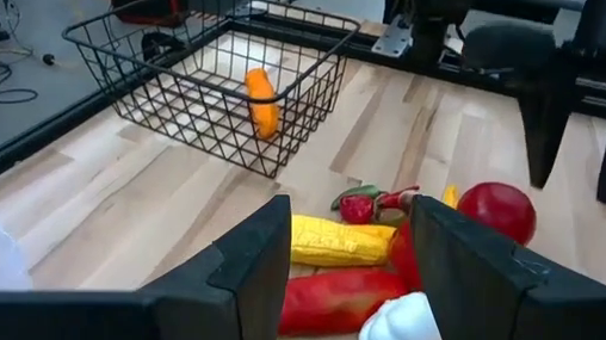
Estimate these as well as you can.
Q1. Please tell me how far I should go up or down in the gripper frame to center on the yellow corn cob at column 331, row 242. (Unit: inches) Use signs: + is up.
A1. -5.5

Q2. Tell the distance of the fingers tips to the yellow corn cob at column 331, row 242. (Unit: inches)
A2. 9.2

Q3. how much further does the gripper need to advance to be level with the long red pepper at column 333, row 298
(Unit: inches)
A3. 5.4

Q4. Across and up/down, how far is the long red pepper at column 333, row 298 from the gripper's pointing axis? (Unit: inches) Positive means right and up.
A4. [0.1, -6.1]

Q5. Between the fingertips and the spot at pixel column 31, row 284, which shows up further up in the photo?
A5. the fingertips

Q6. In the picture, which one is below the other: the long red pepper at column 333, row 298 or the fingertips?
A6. the long red pepper at column 333, row 298

